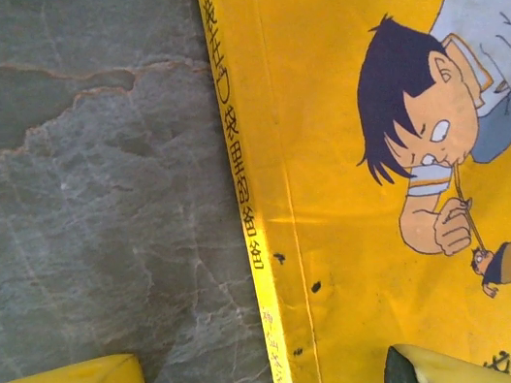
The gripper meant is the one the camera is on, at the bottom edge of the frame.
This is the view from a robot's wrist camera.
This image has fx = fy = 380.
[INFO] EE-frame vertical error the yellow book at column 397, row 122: 55 millimetres up
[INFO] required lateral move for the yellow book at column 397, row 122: right
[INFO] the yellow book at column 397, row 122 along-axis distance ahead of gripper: 22 millimetres
